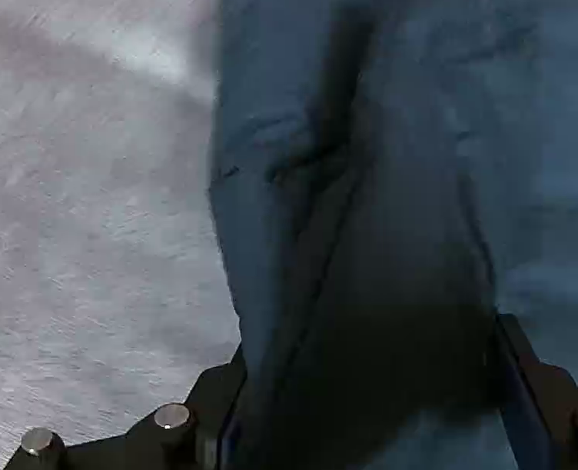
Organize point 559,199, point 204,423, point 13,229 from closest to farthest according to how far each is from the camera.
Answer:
point 204,423, point 13,229, point 559,199

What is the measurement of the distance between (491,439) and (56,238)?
0.441 ft

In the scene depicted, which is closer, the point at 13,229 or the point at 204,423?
the point at 204,423

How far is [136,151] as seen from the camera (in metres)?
0.144

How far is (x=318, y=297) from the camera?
0.338 feet

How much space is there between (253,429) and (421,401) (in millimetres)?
41

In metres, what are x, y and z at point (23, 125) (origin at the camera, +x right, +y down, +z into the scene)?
(-0.085, -0.032, 0.129)

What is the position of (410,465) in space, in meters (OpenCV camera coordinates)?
(0.027, 0.057, 0.104)

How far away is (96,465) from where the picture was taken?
7.2 centimetres

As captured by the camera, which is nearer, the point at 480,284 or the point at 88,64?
the point at 480,284

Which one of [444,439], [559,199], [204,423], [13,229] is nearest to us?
[204,423]

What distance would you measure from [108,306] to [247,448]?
7.1cm

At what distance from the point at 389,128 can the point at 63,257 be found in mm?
100

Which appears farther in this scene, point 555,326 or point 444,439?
point 555,326

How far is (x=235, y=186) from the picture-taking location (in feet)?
0.400

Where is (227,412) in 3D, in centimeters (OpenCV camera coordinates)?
(-1.2, 3.2, 8.1)

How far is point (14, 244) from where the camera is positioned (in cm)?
12.4

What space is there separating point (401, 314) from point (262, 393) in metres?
0.036

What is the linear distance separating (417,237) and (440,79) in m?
0.048

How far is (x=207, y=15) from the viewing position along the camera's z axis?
160mm

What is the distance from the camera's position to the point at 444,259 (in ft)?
0.353

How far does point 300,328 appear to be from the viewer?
0.330 feet

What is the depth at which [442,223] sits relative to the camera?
0.359ft
